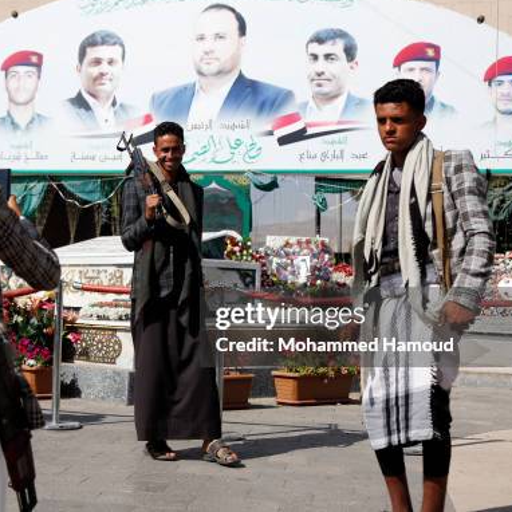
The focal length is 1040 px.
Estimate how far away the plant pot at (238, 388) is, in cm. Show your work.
Opposite edges: (237, 372), (237, 409)
True size ≈ 32.1 cm
Size in pixels = 409 - 372 = 37 px
Depth = focal length * true size / size in pixels = 1040 * 32.1 / 37 = 902.3 cm
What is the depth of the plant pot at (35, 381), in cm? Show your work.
Opposite edges: (41, 365), (41, 398)
True size ≈ 28.4 cm
Size in pixels = 398 - 365 = 33 px
Depth = focal length * true size / size in pixels = 1040 * 28.4 / 33 = 895.0 cm
